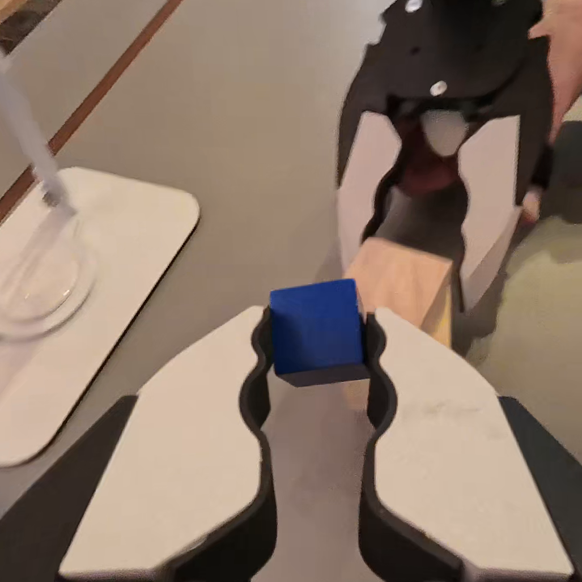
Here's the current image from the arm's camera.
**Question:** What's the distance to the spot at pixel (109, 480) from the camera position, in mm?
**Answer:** approx. 73mm

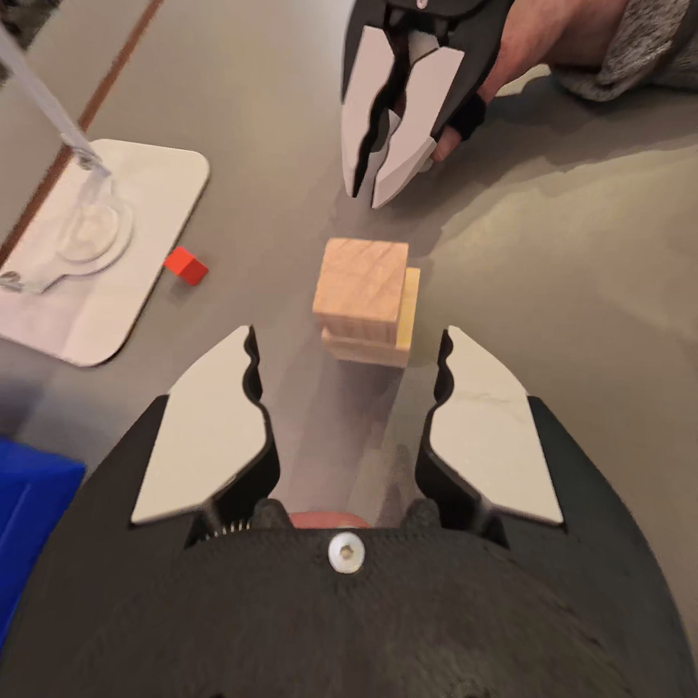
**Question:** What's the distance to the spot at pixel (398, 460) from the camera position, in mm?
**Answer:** approx. 193mm

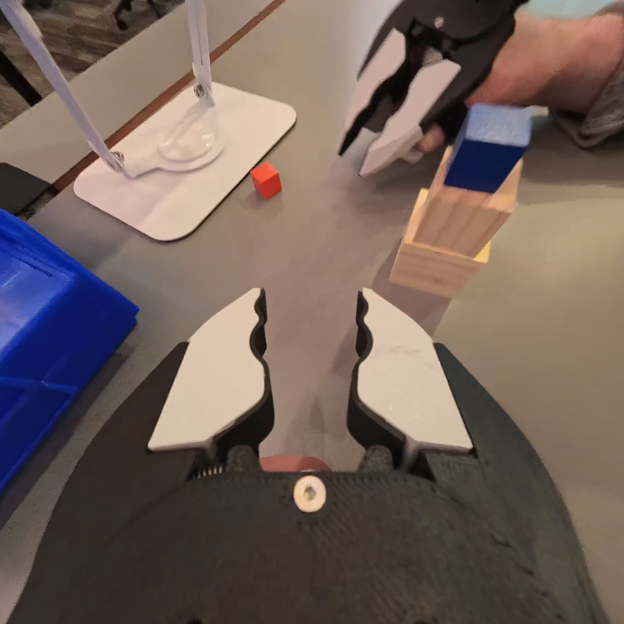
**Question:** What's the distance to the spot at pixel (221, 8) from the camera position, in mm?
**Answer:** approx. 442mm

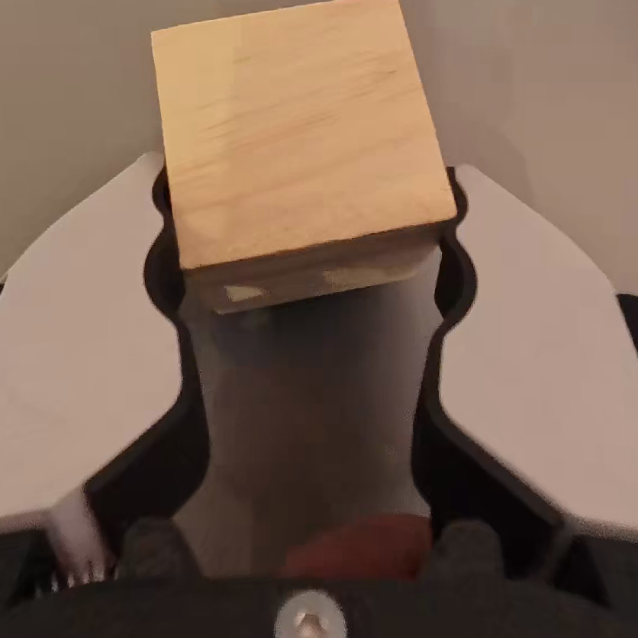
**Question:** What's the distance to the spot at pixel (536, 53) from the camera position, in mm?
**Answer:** approx. 179mm

